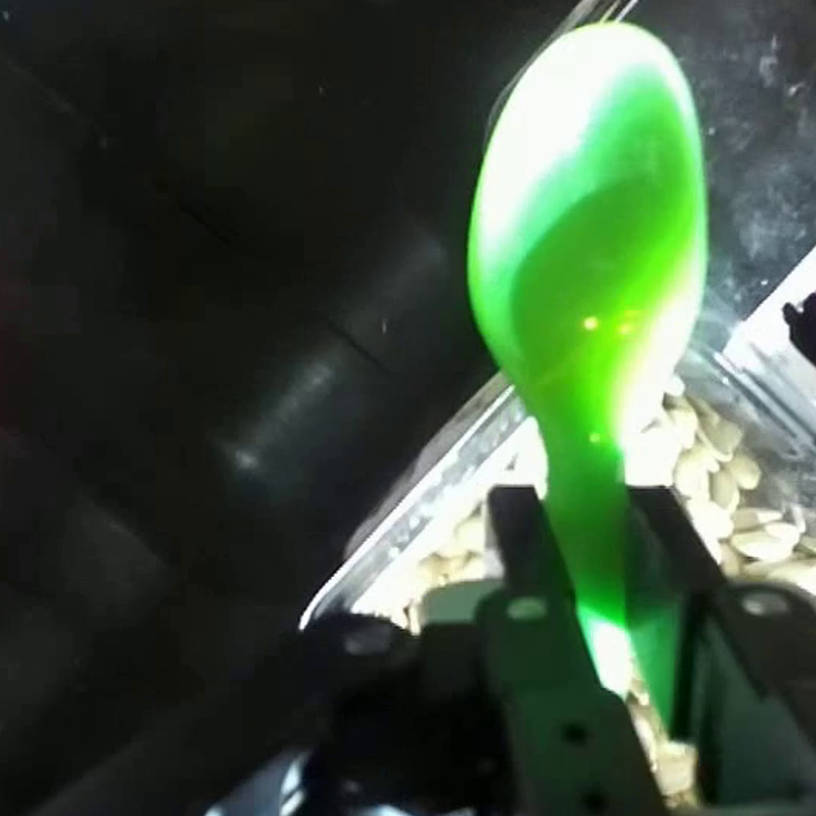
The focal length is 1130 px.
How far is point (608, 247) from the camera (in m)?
0.16
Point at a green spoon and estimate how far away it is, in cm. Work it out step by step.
Pixel: (586, 241)
Endpoints: (485, 338), (676, 364)
Apparent span = sqrt((676 - 485)^2 + (364 - 338)^2) = 193 px
Real span: about 2.8 cm
Depth = focal length * real span / apparent span = 1130 * 2.8 / 193 = 16.4 cm
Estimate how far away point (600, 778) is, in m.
0.09
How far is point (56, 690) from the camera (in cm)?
31.7
